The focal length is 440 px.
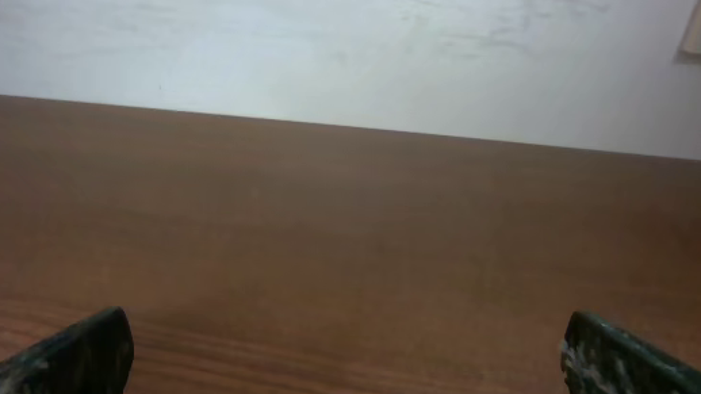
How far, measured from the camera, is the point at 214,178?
492mm

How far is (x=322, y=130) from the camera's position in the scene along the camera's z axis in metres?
0.617

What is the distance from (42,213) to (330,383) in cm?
33.3

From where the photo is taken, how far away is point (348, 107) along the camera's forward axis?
2.021 feet

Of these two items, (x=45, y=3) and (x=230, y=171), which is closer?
(x=230, y=171)

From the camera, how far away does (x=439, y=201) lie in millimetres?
472

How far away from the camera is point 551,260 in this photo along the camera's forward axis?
0.396 meters

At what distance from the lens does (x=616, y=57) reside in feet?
1.757

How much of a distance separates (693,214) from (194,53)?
641 mm

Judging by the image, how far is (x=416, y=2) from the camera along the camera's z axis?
0.535 m

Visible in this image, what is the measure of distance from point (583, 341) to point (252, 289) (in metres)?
0.289

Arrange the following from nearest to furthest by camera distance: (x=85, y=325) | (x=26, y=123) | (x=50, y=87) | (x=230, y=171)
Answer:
1. (x=85, y=325)
2. (x=230, y=171)
3. (x=26, y=123)
4. (x=50, y=87)

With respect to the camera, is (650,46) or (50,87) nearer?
(650,46)

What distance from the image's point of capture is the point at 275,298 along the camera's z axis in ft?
1.116

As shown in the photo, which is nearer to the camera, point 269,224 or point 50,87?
point 269,224

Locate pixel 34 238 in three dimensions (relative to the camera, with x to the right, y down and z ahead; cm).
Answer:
(-28.0, 3.7, 38.4)

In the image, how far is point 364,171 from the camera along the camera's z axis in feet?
1.709

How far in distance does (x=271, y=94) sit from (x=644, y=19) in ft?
1.569

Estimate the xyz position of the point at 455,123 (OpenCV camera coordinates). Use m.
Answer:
(0.145, -0.102, 0.608)

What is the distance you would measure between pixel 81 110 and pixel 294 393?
57.5 centimetres

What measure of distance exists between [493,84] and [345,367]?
16.86 inches

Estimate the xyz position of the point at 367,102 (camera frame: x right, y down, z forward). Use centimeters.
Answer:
(2.3, -13.2, 60.8)

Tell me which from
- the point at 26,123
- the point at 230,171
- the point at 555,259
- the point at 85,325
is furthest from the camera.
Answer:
the point at 26,123
